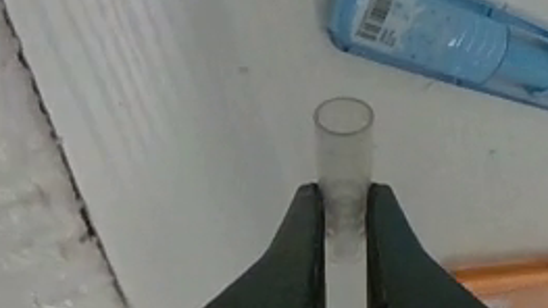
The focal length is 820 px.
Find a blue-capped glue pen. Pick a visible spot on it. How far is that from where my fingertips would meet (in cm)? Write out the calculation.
Where the fingertips would meet: pixel (348, 178), depth ≈ 14.9 cm
Blue-capped glue pen: pixel (403, 19), depth ≈ 21.8 cm
Ahead = object depth − fingertip depth = 21.8 − 14.9 = 6.9 cm
Right of the fingertips ≈ 1.4 cm
Down from the fingertips ≈ -3.4 cm
Distance = √(ahead² + right² + down²) = √(6.9² + 1.4² + (-3.4)²) = 7.8 cm
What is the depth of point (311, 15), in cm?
22.8
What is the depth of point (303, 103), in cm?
23.7
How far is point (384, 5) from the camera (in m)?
0.216
